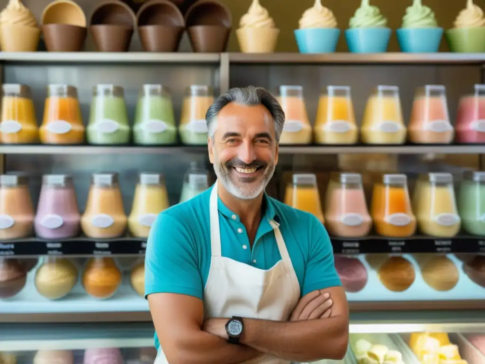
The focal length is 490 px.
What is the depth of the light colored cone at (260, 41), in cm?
192.1
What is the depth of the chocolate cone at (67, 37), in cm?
185.2
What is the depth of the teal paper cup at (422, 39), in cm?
192.8
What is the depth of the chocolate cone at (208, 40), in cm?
189.1
